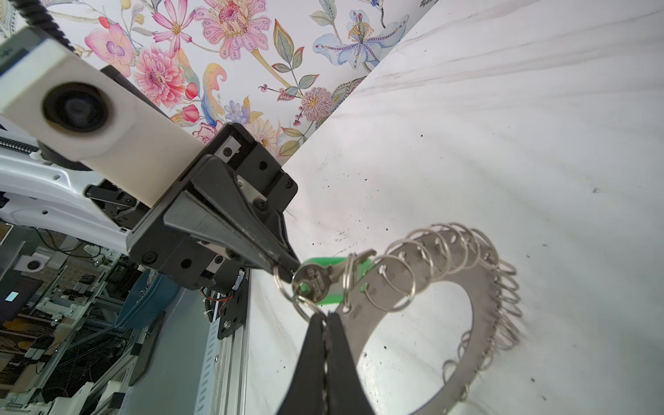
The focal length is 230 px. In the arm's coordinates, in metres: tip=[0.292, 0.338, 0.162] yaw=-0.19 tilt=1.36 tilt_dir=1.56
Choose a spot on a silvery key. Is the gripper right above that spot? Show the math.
Silvery key: at (314, 279)
Spot straight below the gripper: (359, 346)
Gap right in the picture ≈ -0.002 m
Gap up in the picture ≈ 0.021 m
Picture right, in the arm's axes = (cos(yaw), sin(yaw)) = (cos(-0.19), sin(-0.19)) = (0.982, -0.189)
Picture up, in the arm's axes = (-sin(yaw), cos(yaw)) = (0.189, 0.982)
Move = gap right × picture right + gap up × picture up = -0.002 × (0.982, -0.189) + 0.021 × (0.189, 0.982) = (0.002, 0.021) m
New position = tip + move = (0.292, 0.338) + (0.002, 0.021) = (0.294, 0.359) m
Distance to move = √(0.002² + 0.021²) = 0.021 m
Lined up (within 0.02 m)? 0.021 ≥ 0.02, so no
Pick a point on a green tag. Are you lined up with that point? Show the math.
Green tag: at (325, 300)
Spot straight below the gripper: (359, 346)
Gap right in the picture ≈ -0.003 m
Gap up in the picture ≈ 0.015 m
Picture right, in the arm's axes = (cos(yaw), sin(yaw)) = (cos(-0.19), sin(-0.19)) = (0.982, -0.189)
Picture up, in the arm's axes = (-sin(yaw), cos(yaw)) = (0.189, 0.982)
Move = gap right × picture right + gap up × picture up = -0.003 × (0.982, -0.189) + 0.015 × (0.189, 0.982) = (0.000, 0.015) m
New position = tip + move = (0.292, 0.338) + (0.000, 0.015) = (0.292, 0.353) m
Distance to move = √(0.000² + 0.015²) = 0.015 m
Lined up (within 0.02 m)? 0.015 < 0.02, so yes
